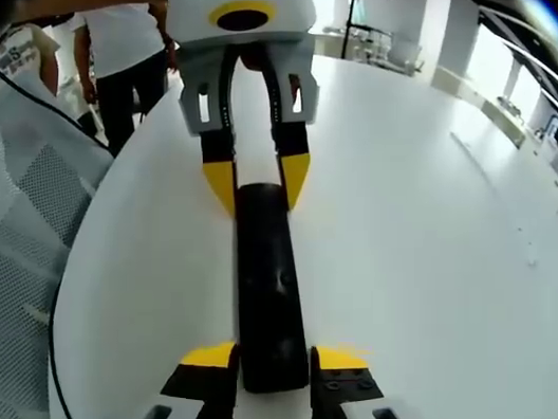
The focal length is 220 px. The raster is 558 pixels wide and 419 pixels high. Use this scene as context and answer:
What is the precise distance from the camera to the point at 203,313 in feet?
0.426

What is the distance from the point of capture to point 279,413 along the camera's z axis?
91 mm

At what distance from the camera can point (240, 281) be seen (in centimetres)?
13.6

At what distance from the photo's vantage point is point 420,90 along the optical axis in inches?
20.40

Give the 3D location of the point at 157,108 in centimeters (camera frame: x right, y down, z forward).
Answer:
(-21.2, -18.8, 33.0)

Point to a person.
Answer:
(128, 55)

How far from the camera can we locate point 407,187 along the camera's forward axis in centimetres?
21.7

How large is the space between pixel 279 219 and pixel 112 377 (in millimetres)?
175

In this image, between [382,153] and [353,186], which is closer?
[353,186]

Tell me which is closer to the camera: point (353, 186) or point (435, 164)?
point (353, 186)

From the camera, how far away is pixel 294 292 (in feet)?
0.424

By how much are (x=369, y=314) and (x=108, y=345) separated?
19.2cm

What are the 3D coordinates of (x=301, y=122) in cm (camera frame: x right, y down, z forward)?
(1.6, -6.0, 14.4)

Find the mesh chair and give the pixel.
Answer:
(6,272)

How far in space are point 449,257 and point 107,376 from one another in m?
0.305

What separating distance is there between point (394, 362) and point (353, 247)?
9.4 cm

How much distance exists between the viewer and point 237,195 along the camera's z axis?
0.170 meters

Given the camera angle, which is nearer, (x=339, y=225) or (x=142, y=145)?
(x=339, y=225)

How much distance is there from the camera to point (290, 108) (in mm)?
139
